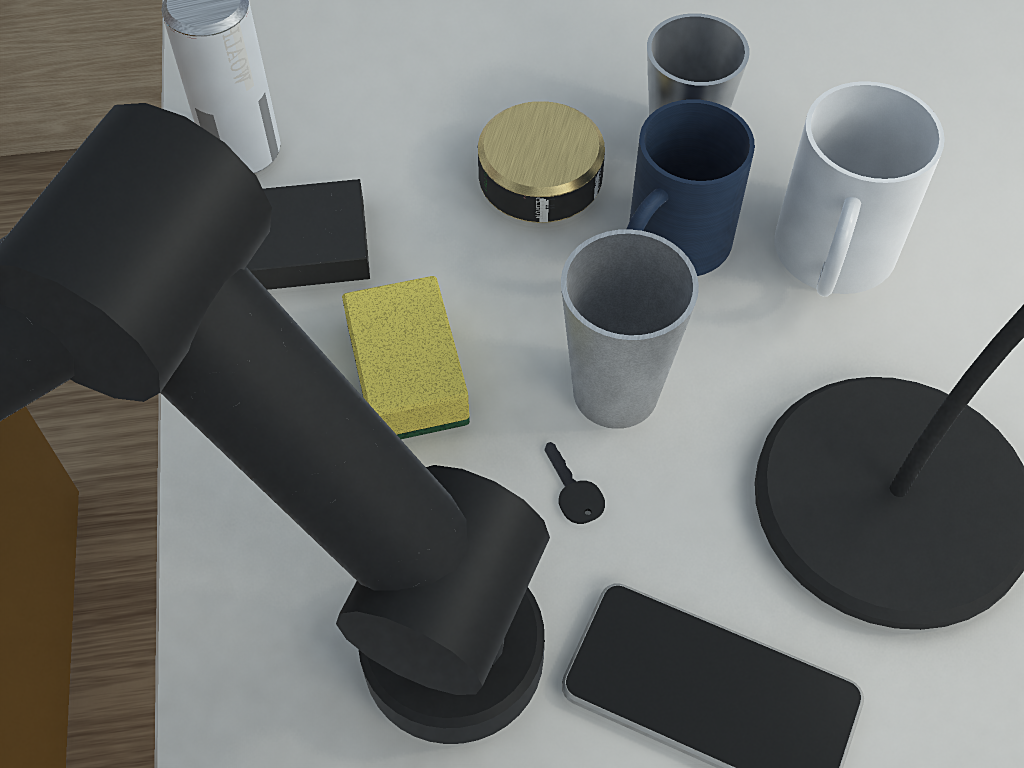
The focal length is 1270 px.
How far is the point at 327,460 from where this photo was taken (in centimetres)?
51.3

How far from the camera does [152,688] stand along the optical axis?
1.561 m

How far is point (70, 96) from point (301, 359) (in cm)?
161.2

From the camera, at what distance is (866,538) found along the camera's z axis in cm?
71.1

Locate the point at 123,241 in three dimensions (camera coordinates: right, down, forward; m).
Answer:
(-0.132, -0.048, 0.431)

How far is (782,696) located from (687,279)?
0.229 meters

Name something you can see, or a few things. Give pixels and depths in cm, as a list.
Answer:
- mug (694, 155): 82.8 cm
- sponge (407, 357): 75.6 cm

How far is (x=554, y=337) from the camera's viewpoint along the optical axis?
2.642 feet

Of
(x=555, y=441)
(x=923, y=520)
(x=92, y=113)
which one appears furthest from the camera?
(x=92, y=113)

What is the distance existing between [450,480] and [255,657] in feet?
0.595

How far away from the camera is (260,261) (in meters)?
0.809

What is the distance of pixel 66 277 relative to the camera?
41.9 cm

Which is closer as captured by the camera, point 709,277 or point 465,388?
point 465,388

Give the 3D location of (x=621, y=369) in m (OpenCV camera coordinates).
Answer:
(0.060, -0.008, 0.700)

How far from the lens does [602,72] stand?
930 millimetres

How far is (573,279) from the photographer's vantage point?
0.710m

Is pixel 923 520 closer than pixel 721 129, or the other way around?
pixel 923 520

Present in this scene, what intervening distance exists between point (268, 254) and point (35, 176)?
4.442ft
